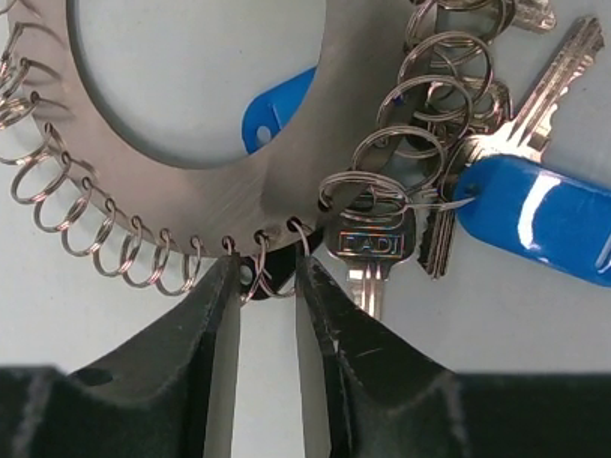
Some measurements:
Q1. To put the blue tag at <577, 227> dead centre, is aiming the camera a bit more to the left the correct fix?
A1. No.

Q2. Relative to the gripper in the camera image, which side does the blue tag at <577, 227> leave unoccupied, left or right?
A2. Left.

